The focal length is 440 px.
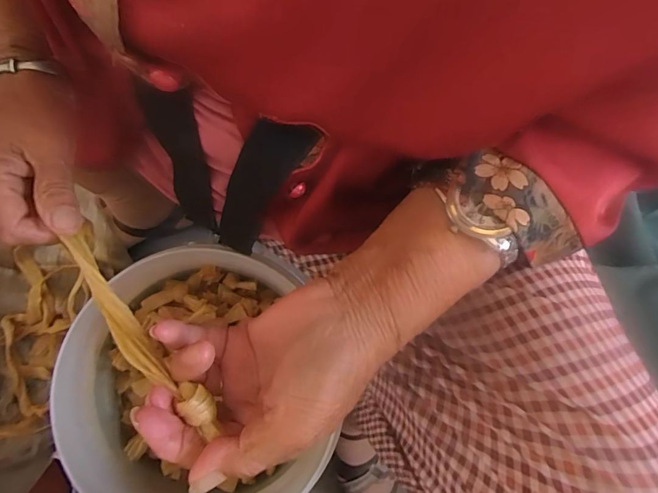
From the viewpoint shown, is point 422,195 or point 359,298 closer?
point 359,298

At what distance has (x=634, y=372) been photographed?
0.242m

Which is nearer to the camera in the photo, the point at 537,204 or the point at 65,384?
the point at 537,204

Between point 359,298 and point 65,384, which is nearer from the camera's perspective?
point 359,298

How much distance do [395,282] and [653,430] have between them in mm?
136

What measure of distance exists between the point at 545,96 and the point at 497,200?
6.7 cm

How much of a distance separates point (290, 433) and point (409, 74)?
0.508 feet

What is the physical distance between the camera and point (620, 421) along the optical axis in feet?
0.713

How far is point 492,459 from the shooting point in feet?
0.737

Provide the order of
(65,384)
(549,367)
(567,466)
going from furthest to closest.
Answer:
(65,384), (549,367), (567,466)

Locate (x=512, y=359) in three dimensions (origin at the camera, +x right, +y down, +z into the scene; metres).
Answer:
(0.097, 0.060, 0.240)

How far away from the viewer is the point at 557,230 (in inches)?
8.76

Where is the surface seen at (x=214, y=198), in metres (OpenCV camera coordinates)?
(-0.083, -0.035, 0.310)

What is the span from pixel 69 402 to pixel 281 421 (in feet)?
0.970

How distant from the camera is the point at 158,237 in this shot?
0.617 meters

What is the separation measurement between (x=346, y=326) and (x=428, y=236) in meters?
0.062

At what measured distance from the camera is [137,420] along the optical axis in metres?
0.193

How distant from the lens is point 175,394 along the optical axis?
21.4 centimetres

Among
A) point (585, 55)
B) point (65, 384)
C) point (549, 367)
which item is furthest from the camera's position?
point (65, 384)

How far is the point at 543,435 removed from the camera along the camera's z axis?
218 millimetres

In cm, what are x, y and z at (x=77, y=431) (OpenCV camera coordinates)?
(-23.1, 17.0, 38.2)

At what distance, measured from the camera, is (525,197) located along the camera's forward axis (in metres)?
0.214

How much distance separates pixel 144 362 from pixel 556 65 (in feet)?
0.713
